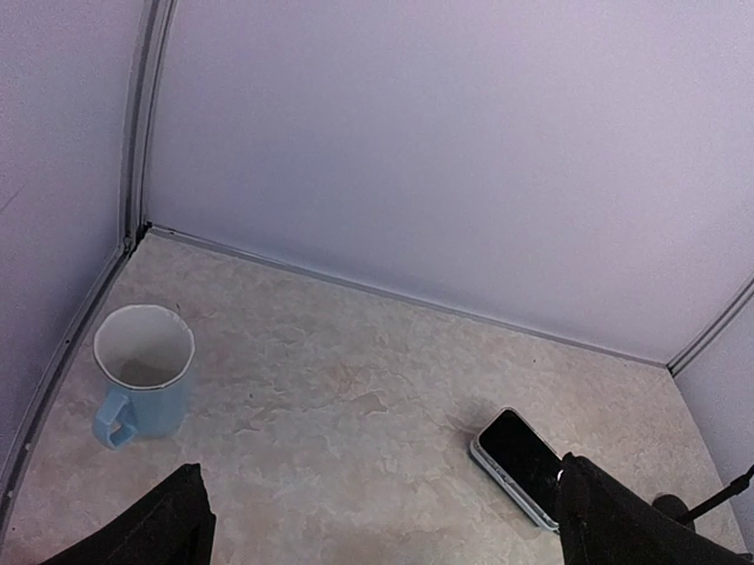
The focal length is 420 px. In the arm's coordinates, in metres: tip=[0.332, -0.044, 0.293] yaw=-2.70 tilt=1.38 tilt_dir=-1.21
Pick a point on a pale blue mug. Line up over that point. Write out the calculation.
Pale blue mug: at (145, 347)
Spot straight below the gripper: below the image
Offset right in the image ≈ -0.136 m
Offset up in the image ≈ 0.180 m
Image right, in the arm's axes = (cos(yaw), sin(yaw)) = (cos(-2.70), sin(-2.70)) = (-0.904, -0.427)
Image up, in the arm's axes = (-sin(yaw), cos(yaw)) = (0.427, -0.904)
Move = offset right * image right + offset up * image up = -0.136 * (-0.904, -0.427) + 0.180 * (0.427, -0.904) = (0.200, -0.105) m
Target = tip + move = (0.332, -0.044) + (0.200, -0.105) = (0.532, -0.149) m
Distance to move = sqrt(0.200^2 + (-0.105)^2) = 0.226 m
Lined up before moving (within 0.02 m)? 0.226 >= 0.02, so no
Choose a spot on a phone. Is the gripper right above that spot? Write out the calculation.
Phone: at (509, 450)
Spot straight below the gripper: below the image
Offset right in the image ≈ 0.257 m
Offset up in the image ≈ 0.179 m
Image right, in the arm's axes = (cos(yaw), sin(yaw)) = (cos(-2.70), sin(-2.70)) = (-0.904, -0.427)
Image up, in the arm's axes = (-sin(yaw), cos(yaw)) = (0.427, -0.904)
Move = offset right * image right + offset up * image up = 0.257 * (-0.904, -0.427) + 0.179 * (0.427, -0.904) = (-0.156, -0.272) m
Target = tip + move = (0.332, -0.044) + (-0.156, -0.272) = (0.176, -0.316) m
Distance to move = sqrt((-0.156)^2 + (-0.272)^2) = 0.314 m
Lined up (within 0.02 m)? 0.314 >= 0.02, so no
